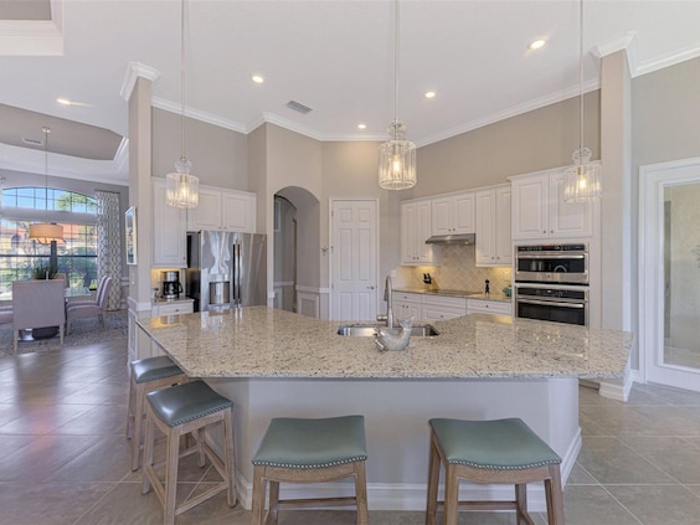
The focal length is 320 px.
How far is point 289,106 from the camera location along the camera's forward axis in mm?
4187

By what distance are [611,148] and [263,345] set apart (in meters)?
3.60

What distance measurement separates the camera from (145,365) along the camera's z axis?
2343 millimetres

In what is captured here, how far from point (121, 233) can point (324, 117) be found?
6.49 meters

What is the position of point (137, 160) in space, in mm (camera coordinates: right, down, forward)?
(-2249, -1080, 3504)

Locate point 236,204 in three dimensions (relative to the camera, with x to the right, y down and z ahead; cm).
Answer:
(-156, -81, 452)

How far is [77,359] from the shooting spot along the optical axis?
14.8 feet

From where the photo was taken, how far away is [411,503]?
5.77 ft

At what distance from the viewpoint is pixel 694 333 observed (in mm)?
3117

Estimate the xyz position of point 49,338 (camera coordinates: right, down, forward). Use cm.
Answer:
(-506, 128, 562)

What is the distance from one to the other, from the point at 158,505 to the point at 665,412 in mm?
3908

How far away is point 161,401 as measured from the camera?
5.76 feet

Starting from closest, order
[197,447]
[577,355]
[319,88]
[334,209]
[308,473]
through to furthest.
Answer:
[308,473], [577,355], [197,447], [319,88], [334,209]

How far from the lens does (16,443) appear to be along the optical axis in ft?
8.12

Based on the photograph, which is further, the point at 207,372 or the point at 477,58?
the point at 477,58

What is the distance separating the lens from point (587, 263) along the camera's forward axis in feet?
10.4

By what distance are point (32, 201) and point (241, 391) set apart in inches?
334

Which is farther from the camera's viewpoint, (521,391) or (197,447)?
(197,447)

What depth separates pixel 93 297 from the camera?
25.2 feet

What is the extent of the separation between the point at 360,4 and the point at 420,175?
304cm

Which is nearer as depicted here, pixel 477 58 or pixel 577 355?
pixel 577 355

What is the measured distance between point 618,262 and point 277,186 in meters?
4.07

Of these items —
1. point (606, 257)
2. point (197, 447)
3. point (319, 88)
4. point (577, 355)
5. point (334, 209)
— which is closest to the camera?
point (577, 355)
